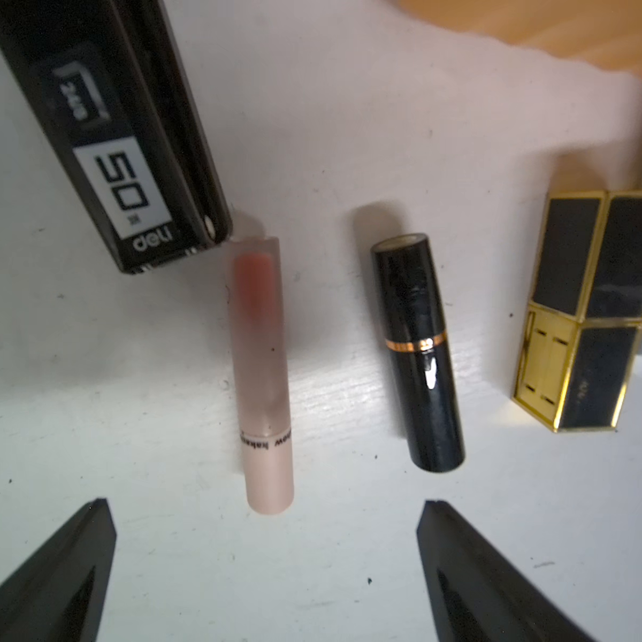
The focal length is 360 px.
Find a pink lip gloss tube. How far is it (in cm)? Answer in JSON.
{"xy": [255, 273], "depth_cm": 11.0}
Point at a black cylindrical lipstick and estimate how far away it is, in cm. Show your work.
Location: (405, 268)
Opposite edges: (391, 358), (448, 349)
Size in pixels = √((448 - 391)² + (358 - 349)²) = 58 px
Physical size ≈ 1.8 cm
Depth = focal length · physical size / size in pixels = 360 · 1.8 / 58 = 11.2 cm
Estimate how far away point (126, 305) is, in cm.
12.6
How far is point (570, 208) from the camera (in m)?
0.12
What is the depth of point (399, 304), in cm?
11.6
